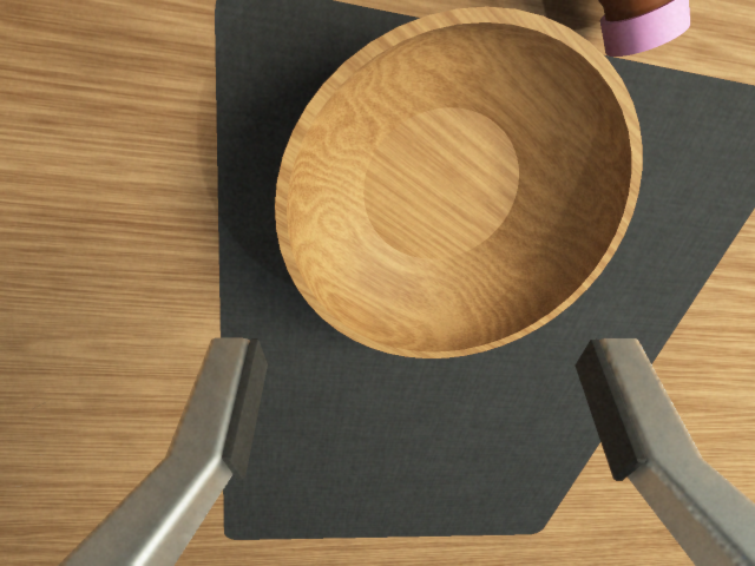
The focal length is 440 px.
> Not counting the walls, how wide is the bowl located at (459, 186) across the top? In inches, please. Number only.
6.0
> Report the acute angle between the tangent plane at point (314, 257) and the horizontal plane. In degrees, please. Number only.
54
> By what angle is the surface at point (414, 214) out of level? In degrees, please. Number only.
0
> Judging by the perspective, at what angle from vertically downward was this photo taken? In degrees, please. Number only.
33
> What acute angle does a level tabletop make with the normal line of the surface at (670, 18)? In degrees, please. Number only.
85
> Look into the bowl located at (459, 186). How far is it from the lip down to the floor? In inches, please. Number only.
1.5
